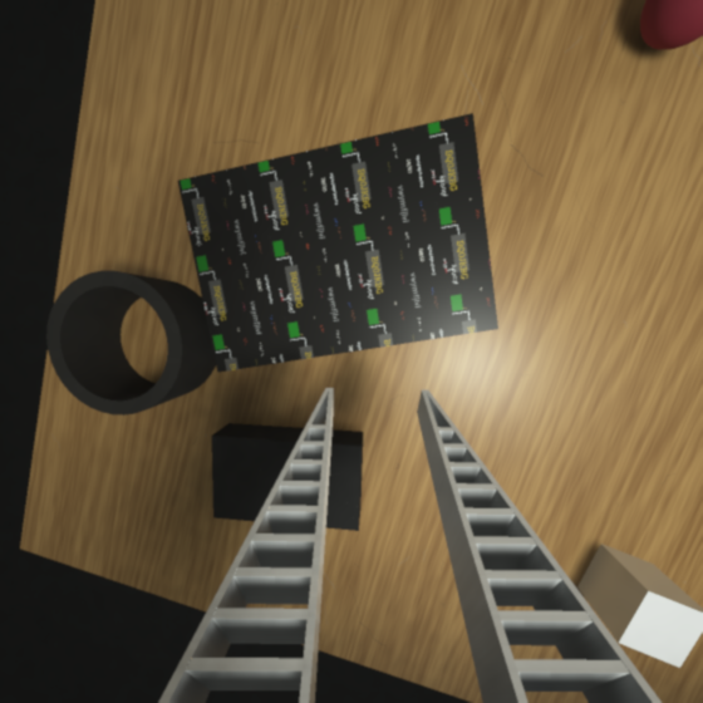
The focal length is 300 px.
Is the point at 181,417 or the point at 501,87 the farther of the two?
the point at 181,417

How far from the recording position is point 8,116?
1.090 metres

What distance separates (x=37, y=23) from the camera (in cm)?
104.5

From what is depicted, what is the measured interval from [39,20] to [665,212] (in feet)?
6.117

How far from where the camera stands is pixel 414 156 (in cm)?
18.7

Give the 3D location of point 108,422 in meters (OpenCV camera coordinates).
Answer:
(-0.209, 0.061, 0.259)

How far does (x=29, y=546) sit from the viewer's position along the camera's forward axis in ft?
0.920

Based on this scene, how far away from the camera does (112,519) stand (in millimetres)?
269

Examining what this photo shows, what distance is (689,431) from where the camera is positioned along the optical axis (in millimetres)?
219

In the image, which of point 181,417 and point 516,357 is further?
point 181,417

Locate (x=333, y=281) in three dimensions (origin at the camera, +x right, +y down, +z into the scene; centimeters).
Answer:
(-1.2, -4.6, 19.9)

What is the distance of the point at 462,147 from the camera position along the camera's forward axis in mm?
184

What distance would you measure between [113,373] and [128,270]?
0.083 meters

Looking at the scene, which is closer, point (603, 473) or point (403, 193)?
point (403, 193)

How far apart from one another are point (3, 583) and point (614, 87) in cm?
236.3

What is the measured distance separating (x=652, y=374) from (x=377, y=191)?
23.4 cm

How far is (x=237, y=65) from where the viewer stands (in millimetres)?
218
